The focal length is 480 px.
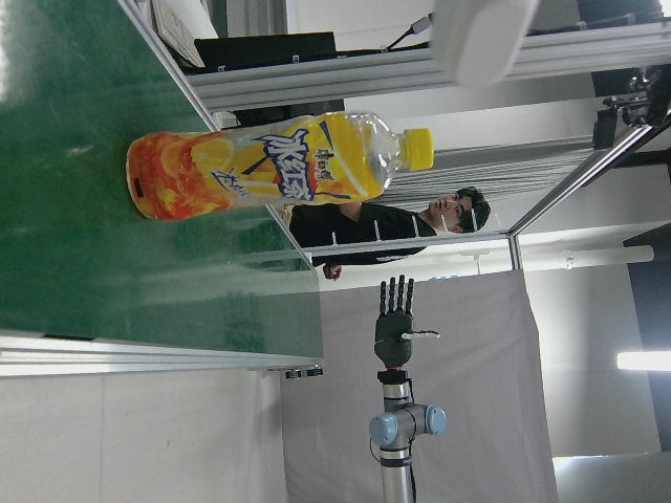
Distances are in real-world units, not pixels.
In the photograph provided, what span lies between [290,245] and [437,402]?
3.220 ft

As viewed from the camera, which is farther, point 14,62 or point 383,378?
point 383,378

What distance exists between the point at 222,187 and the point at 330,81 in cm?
46.1

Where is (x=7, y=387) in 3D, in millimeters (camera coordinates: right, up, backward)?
(-333, -138, -487)

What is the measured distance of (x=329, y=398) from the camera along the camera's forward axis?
69.52 inches

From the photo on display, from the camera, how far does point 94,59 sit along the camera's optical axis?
0.312m

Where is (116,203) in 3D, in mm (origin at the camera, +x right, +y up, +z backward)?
(-150, 32, -328)

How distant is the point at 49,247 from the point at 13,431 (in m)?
0.347

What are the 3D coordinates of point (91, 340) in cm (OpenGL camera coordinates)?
(-14.7, -5.3, -29.0)

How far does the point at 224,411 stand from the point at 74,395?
0.582 m

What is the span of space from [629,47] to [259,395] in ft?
4.131

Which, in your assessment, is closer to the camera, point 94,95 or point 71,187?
point 71,187

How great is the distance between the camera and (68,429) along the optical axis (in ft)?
1.889

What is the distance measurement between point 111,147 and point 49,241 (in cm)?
9.6

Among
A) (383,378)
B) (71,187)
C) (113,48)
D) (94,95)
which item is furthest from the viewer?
(383,378)

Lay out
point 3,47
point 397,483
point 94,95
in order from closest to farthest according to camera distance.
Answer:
point 3,47
point 94,95
point 397,483

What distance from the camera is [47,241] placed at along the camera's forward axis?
253 millimetres

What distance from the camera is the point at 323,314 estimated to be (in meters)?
1.842

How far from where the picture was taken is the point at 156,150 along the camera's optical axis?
0.341 meters

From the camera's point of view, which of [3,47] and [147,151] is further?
[147,151]

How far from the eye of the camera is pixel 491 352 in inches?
68.68

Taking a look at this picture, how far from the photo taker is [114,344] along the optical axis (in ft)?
1.032

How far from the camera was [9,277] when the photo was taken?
0.736ft
